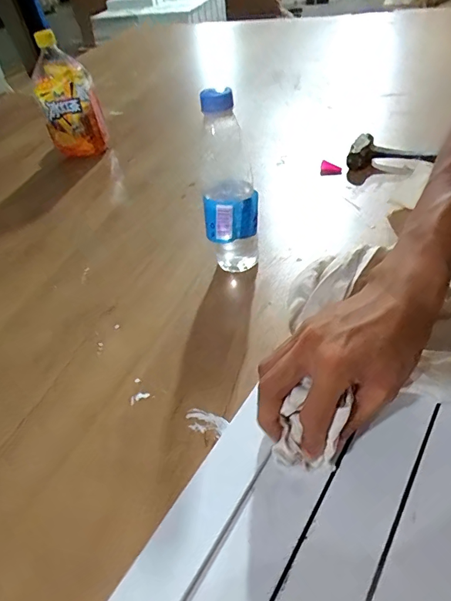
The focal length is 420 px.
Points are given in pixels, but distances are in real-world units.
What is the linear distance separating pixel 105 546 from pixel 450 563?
235 mm

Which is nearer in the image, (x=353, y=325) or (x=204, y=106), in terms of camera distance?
(x=353, y=325)

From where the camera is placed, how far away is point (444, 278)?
0.30 metres

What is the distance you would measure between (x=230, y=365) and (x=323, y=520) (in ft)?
0.55

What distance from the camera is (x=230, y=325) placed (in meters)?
0.46

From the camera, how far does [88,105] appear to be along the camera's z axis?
780 mm

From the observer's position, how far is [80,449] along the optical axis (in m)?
0.36

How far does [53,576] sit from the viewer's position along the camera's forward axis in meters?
0.30

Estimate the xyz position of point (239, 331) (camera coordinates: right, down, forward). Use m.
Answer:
(0.015, 0.033, 0.448)

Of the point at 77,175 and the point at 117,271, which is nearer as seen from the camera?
the point at 117,271

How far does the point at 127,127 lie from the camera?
0.92 m

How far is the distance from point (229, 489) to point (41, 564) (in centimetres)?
14.5

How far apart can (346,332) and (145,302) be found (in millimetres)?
282

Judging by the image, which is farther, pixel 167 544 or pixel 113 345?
pixel 113 345

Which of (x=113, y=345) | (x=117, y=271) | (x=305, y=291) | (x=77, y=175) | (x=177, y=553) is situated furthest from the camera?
(x=77, y=175)

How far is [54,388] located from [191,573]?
223 mm

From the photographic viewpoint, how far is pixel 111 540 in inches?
12.17

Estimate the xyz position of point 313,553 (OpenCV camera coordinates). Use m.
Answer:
(0.057, 0.166, 0.275)

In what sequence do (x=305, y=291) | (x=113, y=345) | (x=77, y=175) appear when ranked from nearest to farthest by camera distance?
(x=305, y=291) < (x=113, y=345) < (x=77, y=175)

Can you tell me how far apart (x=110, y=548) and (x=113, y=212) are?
0.48 meters

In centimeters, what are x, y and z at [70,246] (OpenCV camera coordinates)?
(-22.8, -7.9, 61.2)

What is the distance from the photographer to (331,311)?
0.31 meters

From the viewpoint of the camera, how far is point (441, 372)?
0.32m
